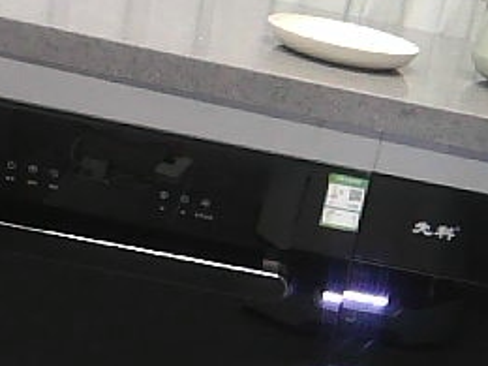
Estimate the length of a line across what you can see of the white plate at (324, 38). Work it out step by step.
Actual size ≈ 17.6 cm
Endpoints: (271, 27), (412, 58)
Size in the image = sqrt((412 - 271)^2 + (58 - 27)^2) = 144 px
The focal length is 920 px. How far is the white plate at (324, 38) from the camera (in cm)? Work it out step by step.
Distance = focal length * actual size / size in the image = 920 * 17.6 / 144 = 112.4 cm
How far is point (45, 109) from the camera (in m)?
1.031
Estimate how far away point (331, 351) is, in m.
1.141
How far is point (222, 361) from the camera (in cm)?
114.3
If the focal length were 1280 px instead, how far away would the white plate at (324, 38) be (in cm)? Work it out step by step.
Distance = focal length * actual size / size in the image = 1280 * 17.6 / 144 = 156.4 cm
